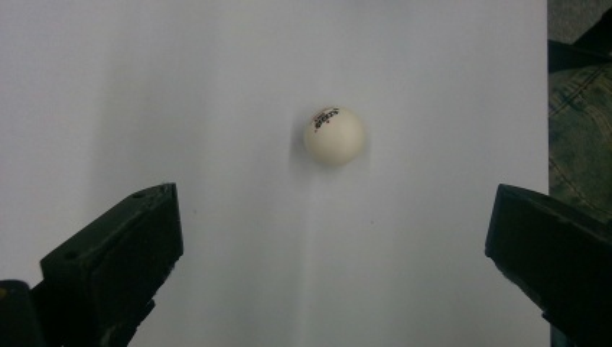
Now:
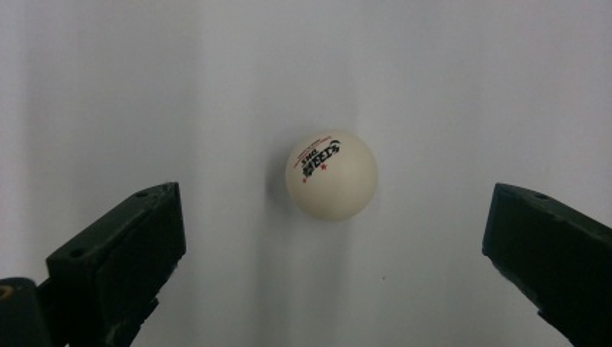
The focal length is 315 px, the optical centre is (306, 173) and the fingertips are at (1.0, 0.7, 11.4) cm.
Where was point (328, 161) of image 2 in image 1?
[331, 118]
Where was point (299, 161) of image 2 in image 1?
[313, 120]
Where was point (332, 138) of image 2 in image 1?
[334, 107]
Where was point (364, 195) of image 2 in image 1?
[355, 145]
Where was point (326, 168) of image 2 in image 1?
[330, 122]
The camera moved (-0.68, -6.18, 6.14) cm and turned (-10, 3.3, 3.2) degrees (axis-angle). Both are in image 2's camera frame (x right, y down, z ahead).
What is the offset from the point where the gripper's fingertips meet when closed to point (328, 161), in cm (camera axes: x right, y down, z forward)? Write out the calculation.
Same point in image 1: (331, 118)
Lens distortion: small
Corrected for the turn = (331, 118) rotated by (10, -3.3, -3.2) degrees = (309, 58)
Parallax in y = 58 - 161 = -103 px
Pixels from centre = 58 - 173 = -115 px
Depth = (focal length * move down - pixels from centre * move ahead) / parallax = (315 * (-6.18) - (-115) * 6.14) / (-103) = (-1946.7 - (-706.1)) / (-103) = -1240.6 / (-103) = 12.0 cm
Right of the camera = (x - centre x) * depth / focal length = (328 - 306) * 12.0 / 315 = 0.8 cm
Down from the camera = (y - centre y) * depth / focal length = (161 - 173) * 12.0 / 315 = -0.5 cm
From the fingertips = (right, down, depth) - fingertips = (0.8, -0.5, 12.0) - (1.0, 0.7, 11.4) = (-0.2, -1.2, 0.6) cm
If I closed now, would that point be between the fingertips? maybe
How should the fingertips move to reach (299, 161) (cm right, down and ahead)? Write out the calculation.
Same point in image 1: (313, 120)
Lens distortion: small
Corrected for the turn = (313, 120) rotated by (10, -3.3, -3.2) degrees = (290, 61)
Parallax in y = 61 - 161 = -100 px
Pixels from centre = 61 - 173 = -112 px
Depth = (focal length * move down - pixels from centre * move ahead) / parallax = (315 * (-6.18) - (-112) * 6.14) / (-100) = (-1946.7 - (-687.68)) / (-100) = -1259.02 / (-100) = 12.6 cm
Right of the camera = (x - centre x) * depth / focal length = (299 - 306) * 12.6 / 315 = -0.3 cm
Down from the camera = (y - centre y) * depth / focal length = (161 - 173) * 12.6 / 315 = -0.5 cm
From the fingertips = (right, down, depth) - fingertips = (-0.3, -0.5, 12.6) - (1.0, 0.7, 11.4) = (-1.3, -1.2, 1.2) cm
If I closed now, would that point be between the fingertips? no
